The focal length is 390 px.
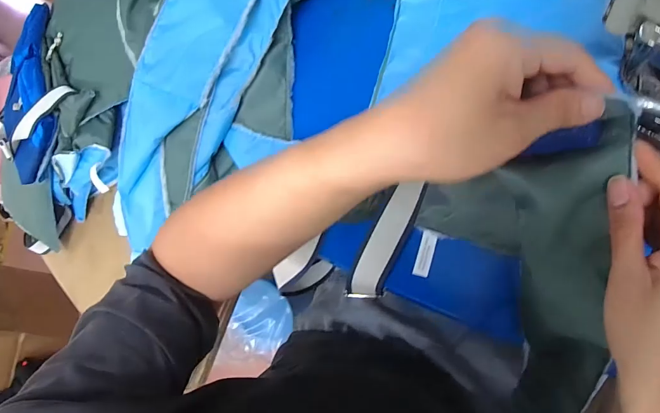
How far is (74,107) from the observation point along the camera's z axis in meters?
0.446

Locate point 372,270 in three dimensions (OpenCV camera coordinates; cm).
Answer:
(4.2, 6.5, 39.3)

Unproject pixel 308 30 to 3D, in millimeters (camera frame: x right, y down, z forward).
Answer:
(-32, -236, 492)

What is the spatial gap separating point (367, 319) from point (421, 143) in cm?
33.2

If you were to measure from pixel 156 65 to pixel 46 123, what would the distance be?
0.206m

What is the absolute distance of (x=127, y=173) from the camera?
48.3cm

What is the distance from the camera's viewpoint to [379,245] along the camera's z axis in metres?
0.386

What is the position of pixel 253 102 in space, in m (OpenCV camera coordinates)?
(-0.098, -0.129, 0.477)

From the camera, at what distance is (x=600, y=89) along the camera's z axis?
0.160 metres

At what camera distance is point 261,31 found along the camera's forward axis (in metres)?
0.459

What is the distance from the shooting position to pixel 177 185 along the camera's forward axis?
470 mm

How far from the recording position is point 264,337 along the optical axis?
3.328 feet

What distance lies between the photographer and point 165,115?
45.4 cm

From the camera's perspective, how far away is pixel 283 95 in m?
0.481
